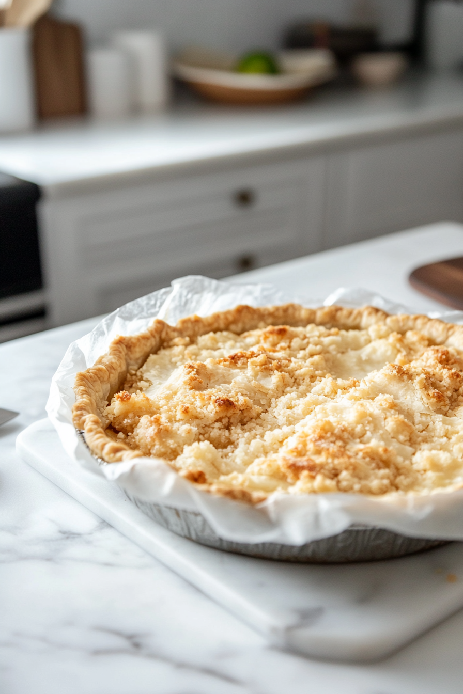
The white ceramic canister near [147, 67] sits 220 cm from the camera.
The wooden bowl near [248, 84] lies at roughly 218 cm from the camera.
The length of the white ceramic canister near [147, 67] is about 16 cm.
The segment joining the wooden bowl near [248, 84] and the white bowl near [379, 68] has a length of 41 cm.
